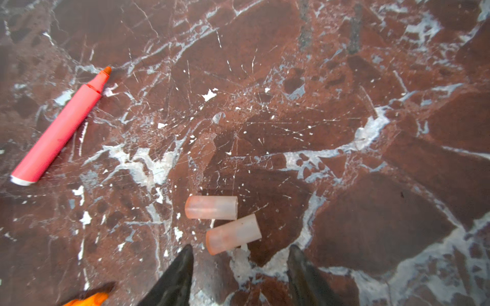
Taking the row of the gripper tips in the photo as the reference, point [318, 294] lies below it.
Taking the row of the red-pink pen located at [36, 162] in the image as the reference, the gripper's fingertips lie below it.
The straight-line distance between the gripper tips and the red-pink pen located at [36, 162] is 19.1cm.
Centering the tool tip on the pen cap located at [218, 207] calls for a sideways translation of 1.2cm left.
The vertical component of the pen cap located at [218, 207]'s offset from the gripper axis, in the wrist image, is 0.4cm up.
